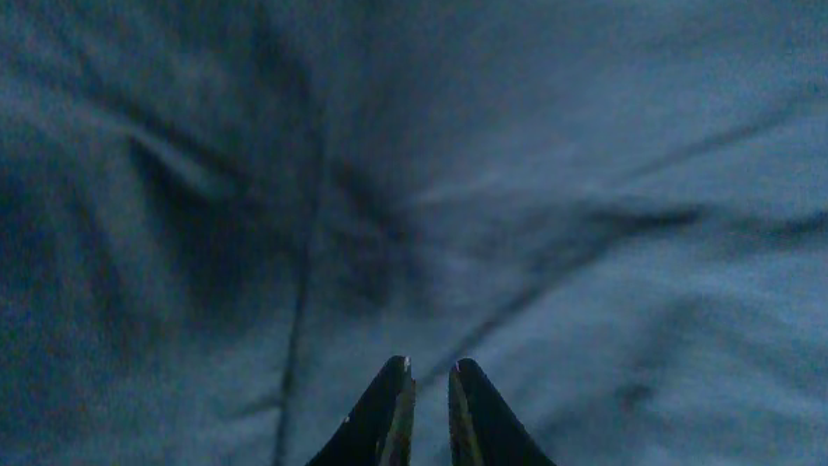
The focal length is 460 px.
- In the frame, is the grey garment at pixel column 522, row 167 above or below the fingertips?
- above
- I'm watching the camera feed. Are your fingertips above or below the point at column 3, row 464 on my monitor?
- above
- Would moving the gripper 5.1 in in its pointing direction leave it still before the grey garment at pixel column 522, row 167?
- no
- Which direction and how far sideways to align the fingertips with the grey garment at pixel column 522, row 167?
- 2.7 cm right
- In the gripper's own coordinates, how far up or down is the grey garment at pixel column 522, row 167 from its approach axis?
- 2.9 cm up
